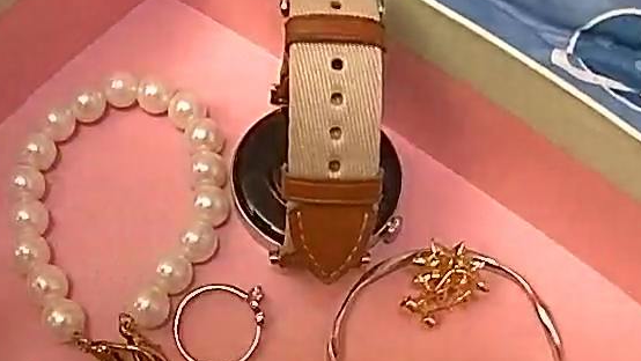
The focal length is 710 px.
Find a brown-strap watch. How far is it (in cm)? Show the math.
Position in the image: (329, 85)
Opposite edges: (286, 126), (381, 128)
Apparent span = sqrt((381 - 286)^2 + (128 - 126)^2) = 95 px
Physical span ≈ 1.6 cm
Distance = focal length * physical span / apparent span = 710 * 1.6 / 95 = 12.0 cm
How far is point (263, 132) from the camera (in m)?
0.170
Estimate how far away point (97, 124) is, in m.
0.180
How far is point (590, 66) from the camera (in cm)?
18.8
